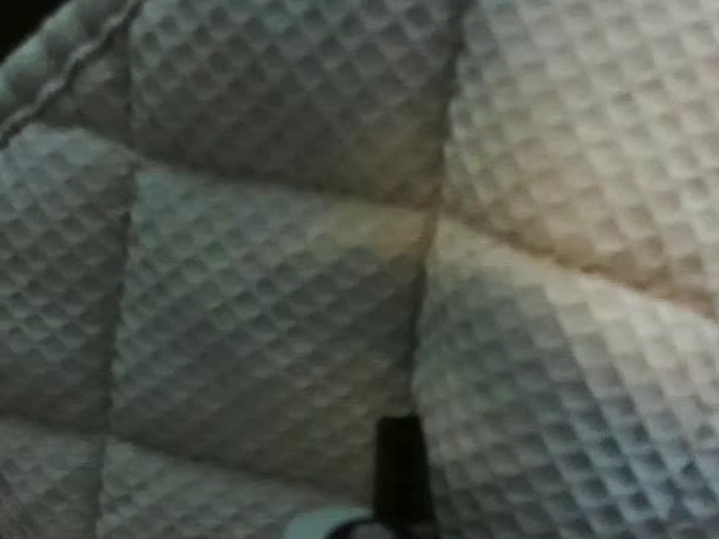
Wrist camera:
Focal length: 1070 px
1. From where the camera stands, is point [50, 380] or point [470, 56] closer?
point [470, 56]
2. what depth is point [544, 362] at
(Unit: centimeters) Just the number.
14.2
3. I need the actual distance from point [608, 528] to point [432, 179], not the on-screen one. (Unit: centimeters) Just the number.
5.4
